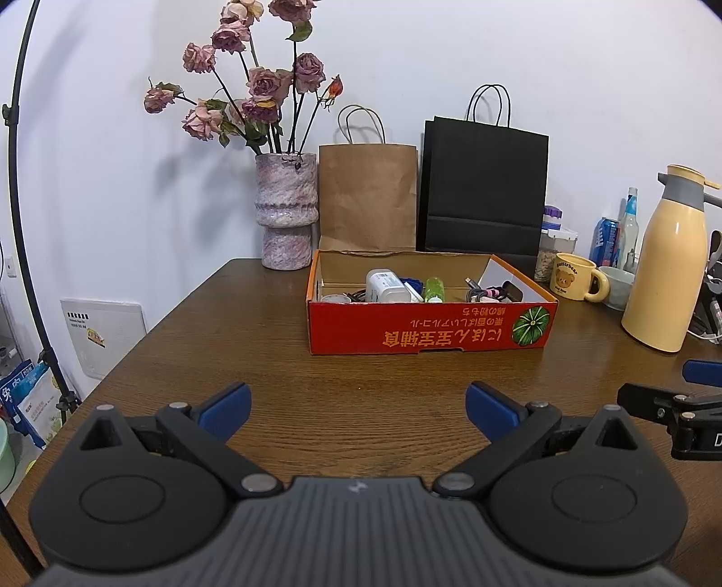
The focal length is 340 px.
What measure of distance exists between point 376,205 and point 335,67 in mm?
336

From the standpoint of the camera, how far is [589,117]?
2.009 feet

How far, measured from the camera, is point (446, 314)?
385 mm

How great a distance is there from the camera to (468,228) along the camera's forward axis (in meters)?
0.637

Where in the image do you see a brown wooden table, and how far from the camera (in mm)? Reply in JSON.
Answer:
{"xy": [271, 352], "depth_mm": 401}

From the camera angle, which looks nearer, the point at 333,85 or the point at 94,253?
the point at 333,85

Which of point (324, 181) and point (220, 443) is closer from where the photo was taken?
point (220, 443)

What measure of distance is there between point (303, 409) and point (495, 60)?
31.58 inches

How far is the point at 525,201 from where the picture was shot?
23.85 inches

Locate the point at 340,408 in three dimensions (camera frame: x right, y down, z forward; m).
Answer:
(-0.018, 0.103, 0.313)

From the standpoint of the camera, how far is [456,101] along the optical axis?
0.633 m

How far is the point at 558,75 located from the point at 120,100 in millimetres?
1137

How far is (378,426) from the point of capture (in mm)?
292

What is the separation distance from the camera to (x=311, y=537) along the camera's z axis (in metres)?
0.045

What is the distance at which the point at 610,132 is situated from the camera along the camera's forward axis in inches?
24.38

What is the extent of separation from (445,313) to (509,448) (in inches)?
12.64

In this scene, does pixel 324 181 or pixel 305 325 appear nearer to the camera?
pixel 305 325

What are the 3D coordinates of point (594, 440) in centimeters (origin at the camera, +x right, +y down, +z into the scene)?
(6.1, 3.6, 6.7)
